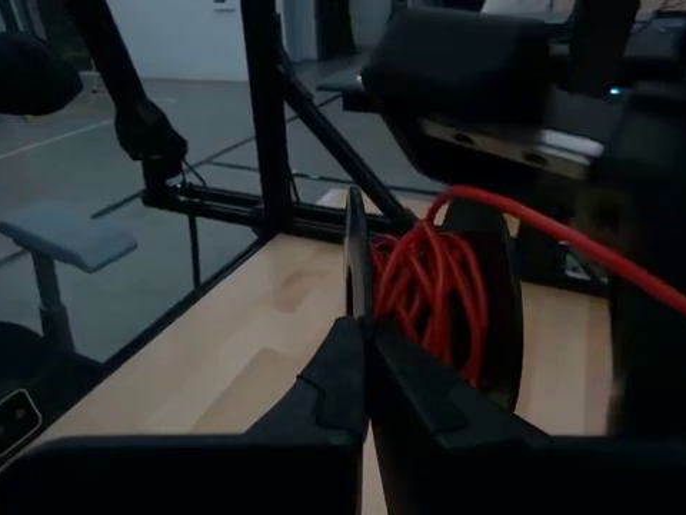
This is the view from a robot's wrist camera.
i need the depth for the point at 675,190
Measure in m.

From the viewpoint of this photo, the point at 675,190 is 0.09 meters away.

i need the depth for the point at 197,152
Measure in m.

From the viewpoint of this photo, the point at 197,152 is 3.42 meters away.

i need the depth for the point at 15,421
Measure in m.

From the viewpoint of this photo, the point at 15,421 is 0.37 meters away.

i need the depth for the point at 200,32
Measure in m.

From the viewpoint of this photo, the point at 200,32 is 5.11 meters away.

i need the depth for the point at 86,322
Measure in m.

From the viewpoint of this photo, the point at 86,322 is 1.80 meters away.

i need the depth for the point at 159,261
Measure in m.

From the viewpoint of this photo, the point at 159,261 is 2.19 meters away.

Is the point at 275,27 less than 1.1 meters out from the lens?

yes

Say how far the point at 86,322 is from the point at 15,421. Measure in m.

The segment joining the point at 86,322 and the point at 15,421 has a length of 1.63 meters.

